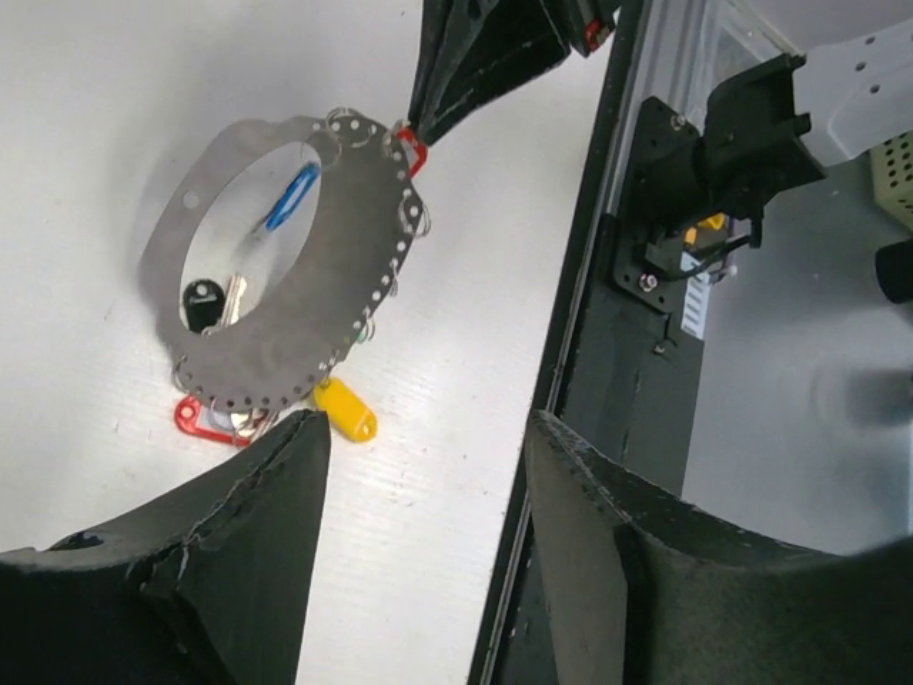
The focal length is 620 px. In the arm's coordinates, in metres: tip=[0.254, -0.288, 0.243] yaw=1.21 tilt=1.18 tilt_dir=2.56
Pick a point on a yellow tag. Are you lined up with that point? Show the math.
Yellow tag: pixel (354, 420)
Going straight down, the gripper lands at: (242, 468)
Offset right in the picture ≈ 0.062 m
Offset up in the picture ≈ 0.030 m
Picture right, in the arm's axes = (cos(yaw), sin(yaw)) = (cos(1.21), sin(1.21)) = (0.353, 0.936)
Picture up, in the arm's axes = (-sin(yaw), cos(yaw)) = (-0.936, 0.353)
Move = offset right × picture right + offset up × picture up = 0.062 × (0.353, 0.936) + 0.030 × (-0.936, 0.353) = (-0.006, 0.069) m
Goal = tip + move = (0.254, -0.288) + (-0.006, 0.069) = (0.248, -0.219) m
Length of the move = √((-0.006)² + 0.069²) = 0.069 m
Lined up (within 0.02 m)? 0.069 ≥ 0.02, so no
